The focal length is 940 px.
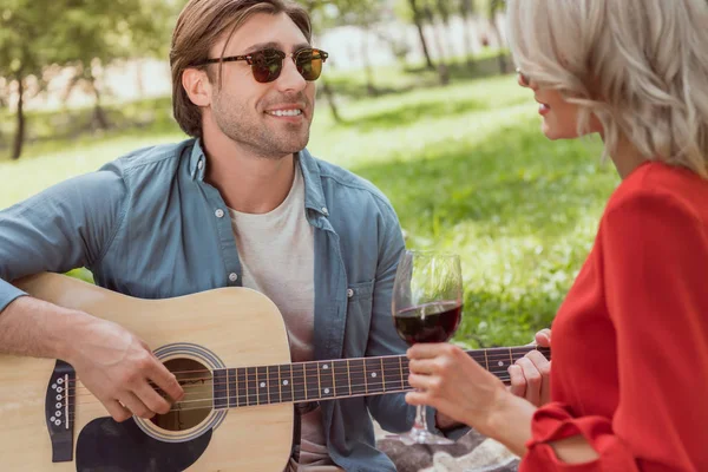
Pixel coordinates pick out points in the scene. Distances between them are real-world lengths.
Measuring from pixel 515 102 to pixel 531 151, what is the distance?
6.51m

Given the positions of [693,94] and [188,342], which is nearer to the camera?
[693,94]

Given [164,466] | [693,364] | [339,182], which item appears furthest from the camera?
[339,182]

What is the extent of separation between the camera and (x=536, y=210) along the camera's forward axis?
8188 millimetres

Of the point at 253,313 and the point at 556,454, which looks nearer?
the point at 556,454

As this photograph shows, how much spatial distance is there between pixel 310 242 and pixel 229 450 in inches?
31.6

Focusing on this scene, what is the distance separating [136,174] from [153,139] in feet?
55.2

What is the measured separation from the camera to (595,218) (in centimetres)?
739

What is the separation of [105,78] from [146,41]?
2.45 m

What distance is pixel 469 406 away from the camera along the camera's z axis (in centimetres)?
188

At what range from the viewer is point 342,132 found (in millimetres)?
17062

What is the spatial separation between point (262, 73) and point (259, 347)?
1.00 metres

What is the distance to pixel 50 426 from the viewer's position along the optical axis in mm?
2830

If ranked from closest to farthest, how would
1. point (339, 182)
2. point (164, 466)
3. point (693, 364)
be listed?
point (693, 364) → point (164, 466) → point (339, 182)

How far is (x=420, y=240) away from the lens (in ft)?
24.6

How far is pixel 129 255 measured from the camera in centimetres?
317

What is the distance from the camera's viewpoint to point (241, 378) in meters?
2.83

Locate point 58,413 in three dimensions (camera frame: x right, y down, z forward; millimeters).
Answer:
(-891, 535, 2834)

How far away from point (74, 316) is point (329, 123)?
16.4 meters

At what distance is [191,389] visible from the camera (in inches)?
112

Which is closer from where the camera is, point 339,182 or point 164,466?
point 164,466

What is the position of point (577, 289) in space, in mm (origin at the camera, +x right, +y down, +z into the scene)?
(447, 107, 1878)

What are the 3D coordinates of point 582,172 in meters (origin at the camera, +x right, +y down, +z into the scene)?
(2.31, -0.64, 9.50)
